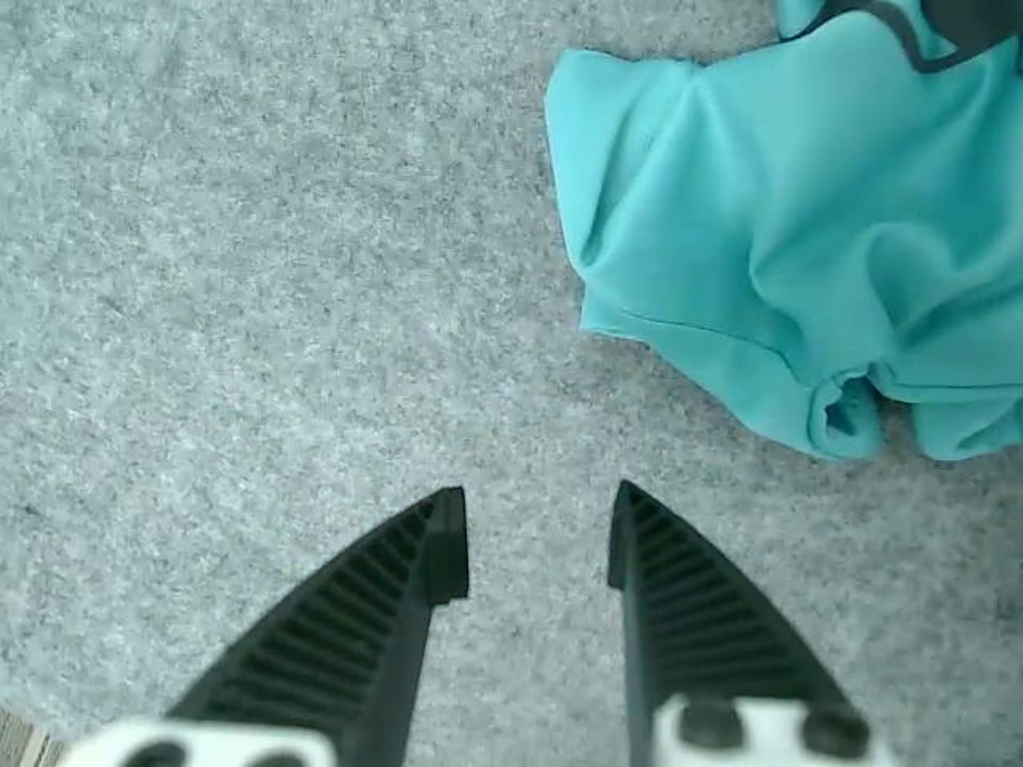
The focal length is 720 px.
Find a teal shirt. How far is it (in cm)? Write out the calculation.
Position in the image: (793, 214)
Endpoints: (784, 43), (784, 443)
Span in the image = 443 - 43 = 400 px
True span ≈ 10.0 cm
Depth = focal length · true span / span in the image = 720 · 10.0 / 400 = 18.0 cm
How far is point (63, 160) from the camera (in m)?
0.237
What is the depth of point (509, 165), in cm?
22.1
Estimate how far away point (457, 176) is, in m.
0.223
